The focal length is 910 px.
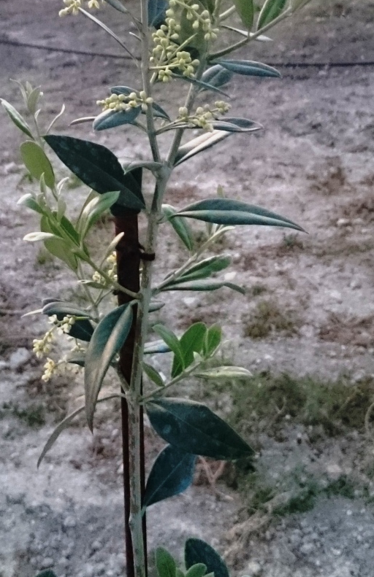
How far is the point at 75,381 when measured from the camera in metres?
4.18

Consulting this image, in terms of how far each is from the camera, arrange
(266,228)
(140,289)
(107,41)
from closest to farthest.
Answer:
(140,289)
(266,228)
(107,41)

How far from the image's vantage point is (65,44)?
29.8 feet

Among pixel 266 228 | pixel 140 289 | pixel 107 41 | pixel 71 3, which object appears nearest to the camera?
pixel 71 3

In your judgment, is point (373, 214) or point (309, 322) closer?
point (309, 322)

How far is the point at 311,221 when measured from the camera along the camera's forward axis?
17.9 feet

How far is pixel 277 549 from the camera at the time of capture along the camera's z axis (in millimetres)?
3272

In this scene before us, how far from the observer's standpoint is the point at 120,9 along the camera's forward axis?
139 cm

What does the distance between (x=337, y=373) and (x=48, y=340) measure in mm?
2937

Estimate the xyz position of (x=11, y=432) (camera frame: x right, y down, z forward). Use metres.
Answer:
(-0.75, 0.61, 3.88)

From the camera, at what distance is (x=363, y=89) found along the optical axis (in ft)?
24.2

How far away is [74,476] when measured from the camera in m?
3.67

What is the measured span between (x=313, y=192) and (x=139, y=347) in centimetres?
449

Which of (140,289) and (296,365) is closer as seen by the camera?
(140,289)

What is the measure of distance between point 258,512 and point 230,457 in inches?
82.7

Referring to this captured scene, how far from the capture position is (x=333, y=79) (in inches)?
301

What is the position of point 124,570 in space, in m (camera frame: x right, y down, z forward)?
(-0.22, 0.98, 3.20)

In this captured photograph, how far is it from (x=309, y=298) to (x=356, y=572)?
5.92 ft

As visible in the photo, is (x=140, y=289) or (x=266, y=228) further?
(x=266, y=228)

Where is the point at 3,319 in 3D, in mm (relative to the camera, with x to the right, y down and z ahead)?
(-947, 157, 4669)

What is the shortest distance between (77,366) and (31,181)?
16.1 inches

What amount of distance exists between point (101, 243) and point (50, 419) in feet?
4.65

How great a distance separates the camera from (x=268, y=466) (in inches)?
144
